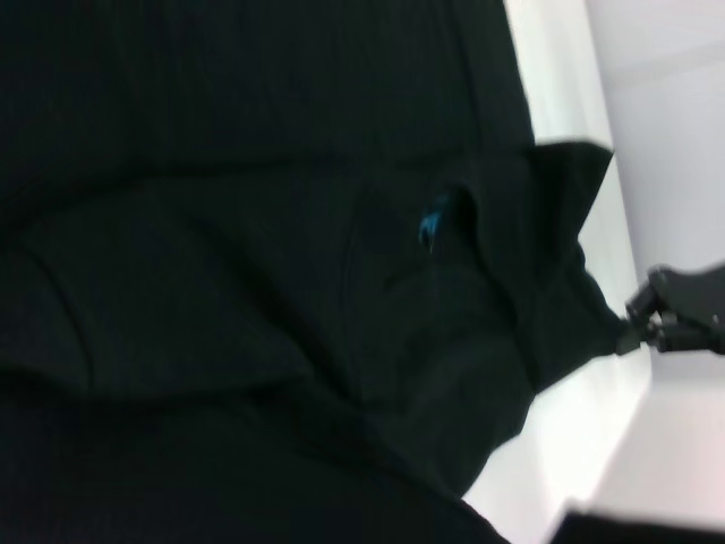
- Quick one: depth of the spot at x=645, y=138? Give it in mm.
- The depth is 803 mm.
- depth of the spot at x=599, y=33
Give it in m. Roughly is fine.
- Maybe 0.80 m.
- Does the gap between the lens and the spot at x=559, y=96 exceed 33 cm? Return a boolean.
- True
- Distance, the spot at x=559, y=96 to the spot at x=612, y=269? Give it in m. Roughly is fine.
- Looks like 0.20 m.
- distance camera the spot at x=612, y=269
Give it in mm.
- Depth: 711 mm.
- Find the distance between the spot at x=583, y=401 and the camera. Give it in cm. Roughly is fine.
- Estimated at 56 cm.
